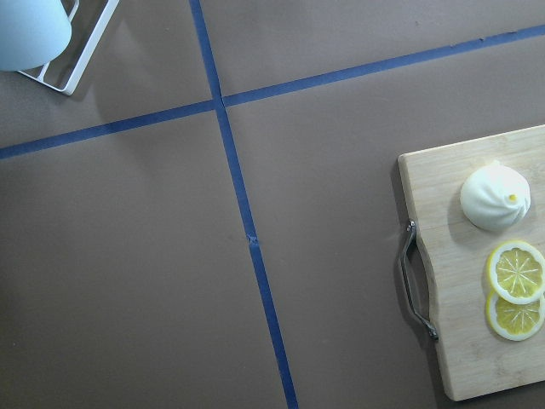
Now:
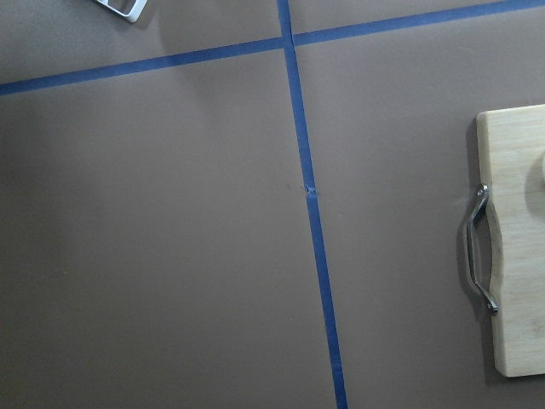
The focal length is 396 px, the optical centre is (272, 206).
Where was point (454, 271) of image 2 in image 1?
[395, 303]
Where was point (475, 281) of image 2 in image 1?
[415, 311]
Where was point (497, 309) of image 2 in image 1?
[438, 336]
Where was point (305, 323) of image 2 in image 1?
[259, 369]
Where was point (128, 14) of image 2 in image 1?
[63, 88]
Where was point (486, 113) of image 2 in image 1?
[405, 155]
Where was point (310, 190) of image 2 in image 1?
[252, 239]
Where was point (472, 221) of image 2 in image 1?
[405, 255]
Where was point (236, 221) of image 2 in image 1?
[183, 276]
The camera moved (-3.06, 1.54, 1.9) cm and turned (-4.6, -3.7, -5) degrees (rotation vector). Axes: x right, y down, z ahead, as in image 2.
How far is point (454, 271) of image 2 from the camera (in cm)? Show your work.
Match in image 1: (395, 303)
Lens distortion: small
With the camera's turn undone = (395, 303) rotated by (4.6, 3.7, 5) degrees = (414, 283)
Parallax in x = 414 − 454 = -40 px
Pixels from centre = 414 − 272 = 142 px
Depth = (focal length × move right − pixels from centre × move ahead) ÷ parallax = (396 × (-3.06) − 142 × 1.9) ÷ (-40) = (-1211.76 − 269.8) ÷ (-40) = -1481.56 ÷ (-40) = 37.0 cm
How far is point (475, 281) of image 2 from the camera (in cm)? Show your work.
Match in image 1: (415, 311)
Lens distortion: small
With the camera's turn undone = (415, 311) rotated by (4.6, 3.7, 5) degrees = (433, 293)
Parallax in x = 433 − 475 = -42 px
Pixels from centre = 433 − 272 = 161 px
Depth = (focal length × move right − pixels from centre × move ahead) ÷ parallax = (396 × (-3.06) − 161 × 1.9) ÷ (-42) = (-1211.76 − 305.9) ÷ (-42) = -1517.66 ÷ (-42) = 36.1 cm
